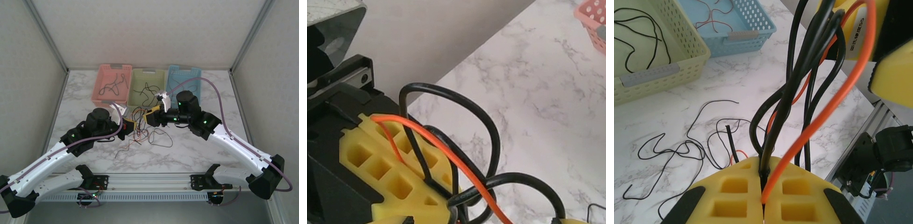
(1) Which is closest to the camera between the spot at pixel <415, 183> and the spot at pixel <479, 93>?
Solution: spot at pixel <415, 183>
(2) The spot at pixel <564, 32> or the spot at pixel <361, 213>, which one's closer?
Solution: spot at pixel <361, 213>
(3) How much distance separates the camera from the spot at pixel <492, 40> in centimeters? Just the number.
Solution: 67.4
